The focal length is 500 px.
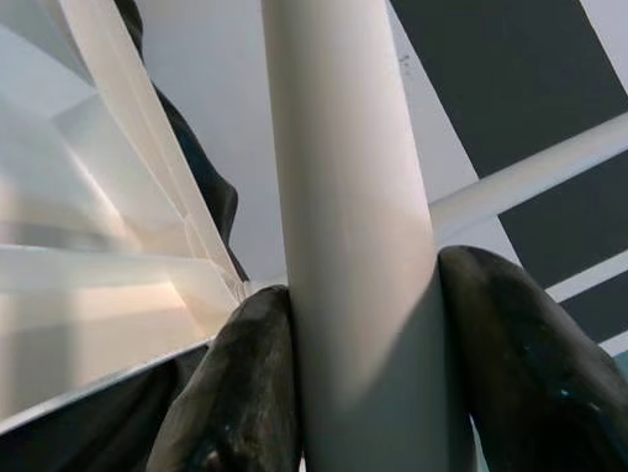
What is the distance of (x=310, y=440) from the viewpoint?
81 mm

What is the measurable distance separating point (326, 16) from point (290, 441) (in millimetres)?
76

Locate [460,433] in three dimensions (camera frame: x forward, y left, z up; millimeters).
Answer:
(79, -23, -31)

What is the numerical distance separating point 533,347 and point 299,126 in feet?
0.18

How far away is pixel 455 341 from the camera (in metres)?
0.08

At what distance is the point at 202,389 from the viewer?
0.212 ft

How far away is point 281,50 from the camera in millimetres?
96

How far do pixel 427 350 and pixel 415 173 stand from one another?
0.03 m

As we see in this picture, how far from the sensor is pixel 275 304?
8.4cm

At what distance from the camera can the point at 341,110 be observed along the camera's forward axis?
0.09 m

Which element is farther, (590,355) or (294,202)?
(294,202)

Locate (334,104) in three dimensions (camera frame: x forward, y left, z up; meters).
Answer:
(0.091, -0.004, 0.024)

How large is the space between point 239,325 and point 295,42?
55 mm

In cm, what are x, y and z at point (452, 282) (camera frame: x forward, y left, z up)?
(8.2, -2.3, -0.8)

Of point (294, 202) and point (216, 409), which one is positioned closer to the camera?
point (216, 409)

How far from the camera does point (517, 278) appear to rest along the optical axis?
74 mm

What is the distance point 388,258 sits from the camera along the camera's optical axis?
83 millimetres

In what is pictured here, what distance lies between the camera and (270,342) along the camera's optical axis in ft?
0.24
